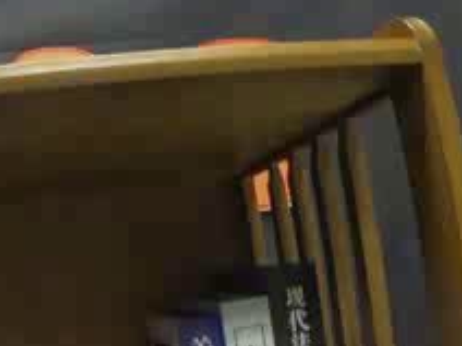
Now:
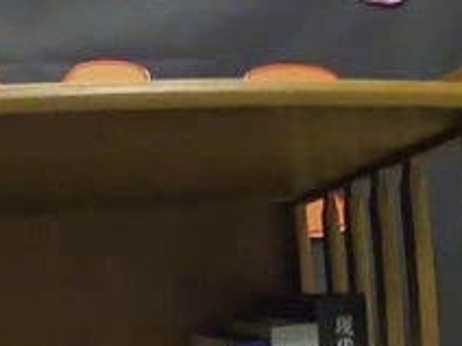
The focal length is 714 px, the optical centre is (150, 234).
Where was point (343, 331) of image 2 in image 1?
[295, 302]
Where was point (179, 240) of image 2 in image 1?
[128, 222]
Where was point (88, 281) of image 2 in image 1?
[40, 269]
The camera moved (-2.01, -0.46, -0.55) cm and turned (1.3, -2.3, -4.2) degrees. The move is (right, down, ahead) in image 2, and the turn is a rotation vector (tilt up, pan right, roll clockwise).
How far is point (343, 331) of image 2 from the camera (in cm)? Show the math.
Match in image 1: (295, 302)
Lens distortion: too large to triangulate
Estimated depth ≈ 48.9 cm
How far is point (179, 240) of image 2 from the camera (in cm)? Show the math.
Match in image 1: (128, 222)
Lens distortion: small
With the camera's turn undone = (128, 222) rotated by (-1.3, 2.3, 4.2) degrees = (157, 238)
Disparity in x = 157 - 179 = -22 px
Pixels from centre = 157 - 150 = 7 px
Depth = (focal length · move right - pixels from centre · move ahead) / disparity = (714 · (-2.01) - 7 · (-0.55)) / (-22) = (-1435.14 - (-3.85)) / (-22) = -1431.29 / (-22) = 65.1 cm
